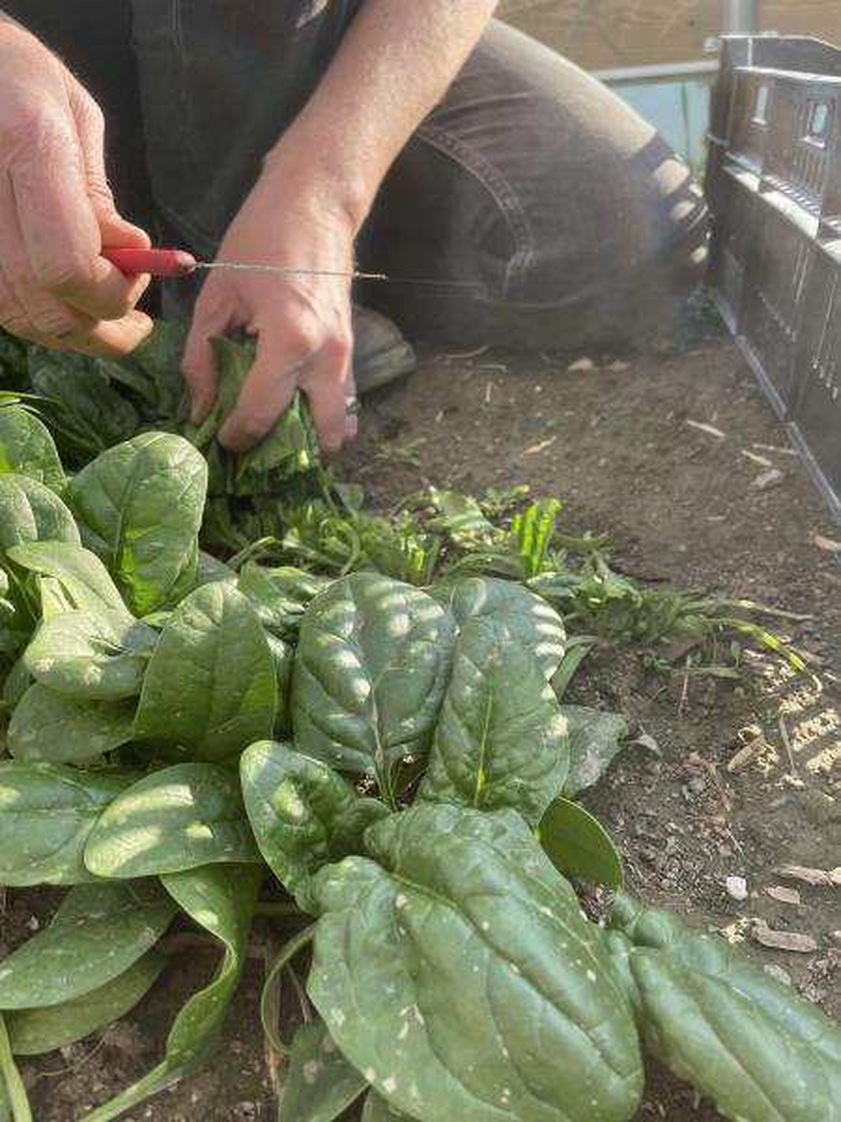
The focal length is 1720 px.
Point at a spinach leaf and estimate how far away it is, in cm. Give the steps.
Position in the image: (210, 1003)
Opposite edges: (107, 1121), (240, 866)
Apparent size = √((240 - 107)² + (1121 - 866)²) = 288 px
True size ≈ 12.9 cm
Depth = focal length · true size / apparent size = 1720 · 12.9 / 288 = 77.0 cm
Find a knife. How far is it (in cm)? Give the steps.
Position in the image: (191, 264)
Opposite edges: (101, 253), (483, 287)
Apparent size = √((483 - 101)² + (287 - 253)²) = 384 px
True size ≈ 21.7 cm
Depth = focal length · true size / apparent size = 1720 · 21.7 / 384 = 97.2 cm
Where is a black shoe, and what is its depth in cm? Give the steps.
Position in the image: (378, 350)
Opposite edges: (369, 309), (387, 384)
Apparent size = √((387 - 369)² + (384 - 309)²) = 77 px
True size ≈ 6.0 cm
Depth = focal length · true size / apparent size = 1720 · 6.0 / 77 = 134.0 cm
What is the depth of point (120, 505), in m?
0.916
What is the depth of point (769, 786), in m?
0.915
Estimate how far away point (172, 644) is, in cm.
81.0
